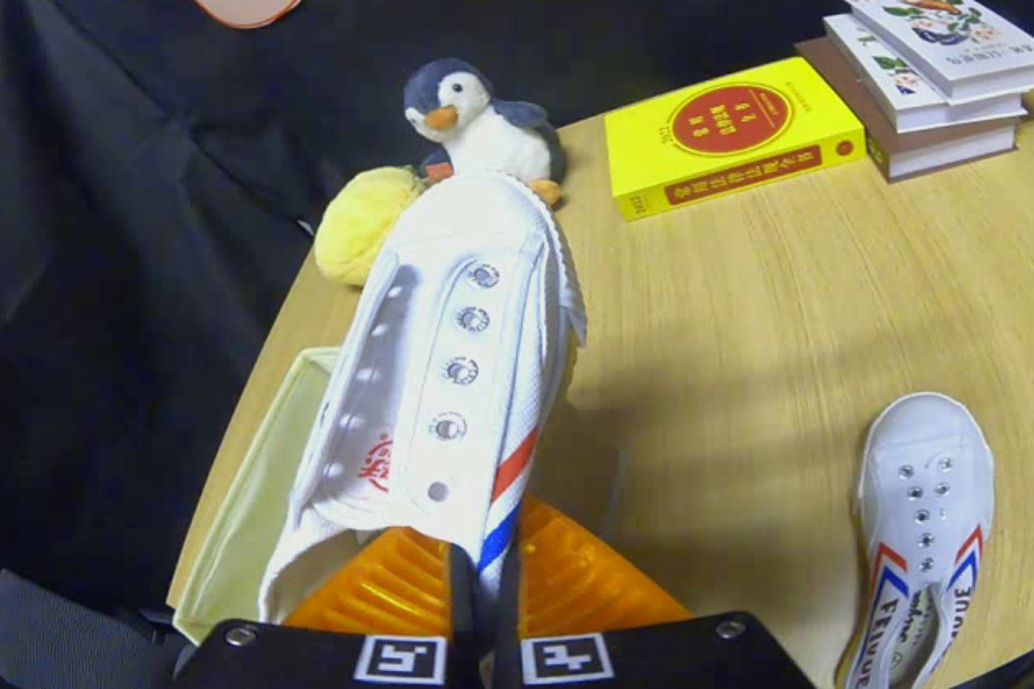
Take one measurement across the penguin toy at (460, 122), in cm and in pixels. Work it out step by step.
Physical span ≈ 19.0 cm
Edge pixels: (405, 109), (561, 146)
Span in pixels = √((561 - 405)² + (146 - 109)²) = 160 px
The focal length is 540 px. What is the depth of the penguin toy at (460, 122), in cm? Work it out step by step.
Depth = focal length · physical span / span in pixels = 540 · 19.0 / 160 = 64.1 cm
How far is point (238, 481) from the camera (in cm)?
31.7
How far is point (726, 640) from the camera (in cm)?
5.7
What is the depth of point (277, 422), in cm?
35.1
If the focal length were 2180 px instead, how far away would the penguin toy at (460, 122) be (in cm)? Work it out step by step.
Depth = focal length · physical span / span in pixels = 2180 · 19.0 / 160 = 258.9 cm
